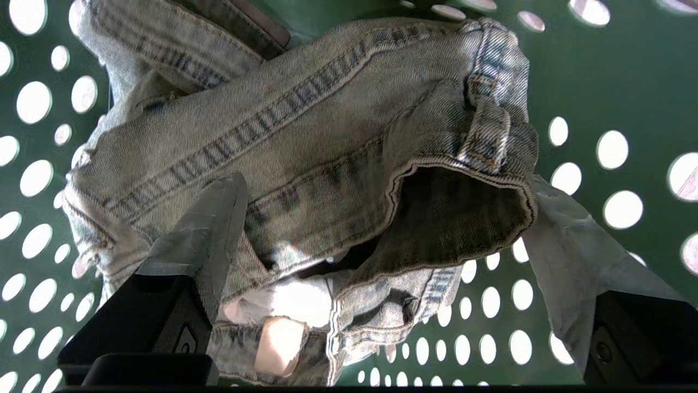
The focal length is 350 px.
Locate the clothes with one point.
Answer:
(328,148)

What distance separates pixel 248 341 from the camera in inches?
9.35

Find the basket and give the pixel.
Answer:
[600, 66]
